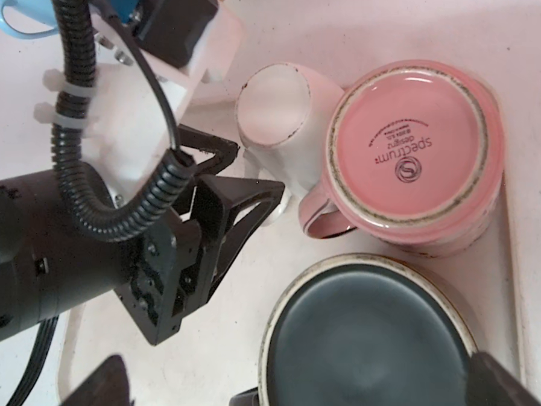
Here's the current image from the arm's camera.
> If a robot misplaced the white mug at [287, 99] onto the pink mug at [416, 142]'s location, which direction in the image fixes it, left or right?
left
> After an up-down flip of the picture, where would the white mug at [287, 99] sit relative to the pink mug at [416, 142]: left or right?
left
